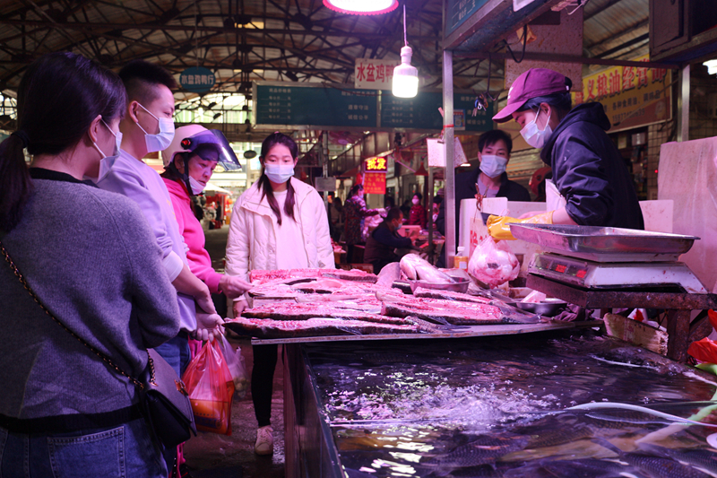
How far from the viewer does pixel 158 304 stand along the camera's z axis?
4.44 feet

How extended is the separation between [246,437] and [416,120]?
24.7 feet

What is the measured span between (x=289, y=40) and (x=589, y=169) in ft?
50.9

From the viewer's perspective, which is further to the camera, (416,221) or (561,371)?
(416,221)

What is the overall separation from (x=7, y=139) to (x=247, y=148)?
37263 millimetres

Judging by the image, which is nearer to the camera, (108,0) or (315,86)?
(315,86)

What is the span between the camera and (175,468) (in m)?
1.98

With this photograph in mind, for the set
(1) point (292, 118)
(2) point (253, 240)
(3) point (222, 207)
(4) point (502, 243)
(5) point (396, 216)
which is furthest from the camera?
(3) point (222, 207)

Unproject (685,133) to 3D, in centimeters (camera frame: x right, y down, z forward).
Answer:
(240, -78, 353)

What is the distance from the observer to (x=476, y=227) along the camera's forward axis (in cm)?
319

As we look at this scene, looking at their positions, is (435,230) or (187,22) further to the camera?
(187,22)

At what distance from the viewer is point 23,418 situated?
4.02 feet

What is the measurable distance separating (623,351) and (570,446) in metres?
0.78

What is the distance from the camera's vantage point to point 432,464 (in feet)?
3.12

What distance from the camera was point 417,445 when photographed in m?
1.03

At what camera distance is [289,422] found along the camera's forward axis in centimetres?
243

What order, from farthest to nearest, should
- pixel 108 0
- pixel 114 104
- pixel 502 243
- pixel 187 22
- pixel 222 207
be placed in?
1. pixel 222 207
2. pixel 187 22
3. pixel 108 0
4. pixel 502 243
5. pixel 114 104

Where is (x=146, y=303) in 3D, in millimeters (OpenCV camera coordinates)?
(-593, 181, 1342)

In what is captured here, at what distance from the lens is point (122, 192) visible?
1.81 meters

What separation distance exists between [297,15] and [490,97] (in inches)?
408

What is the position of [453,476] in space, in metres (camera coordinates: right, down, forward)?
(0.18, 0.45, 0.91)

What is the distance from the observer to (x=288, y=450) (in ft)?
8.48

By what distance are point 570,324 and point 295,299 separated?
1.11m
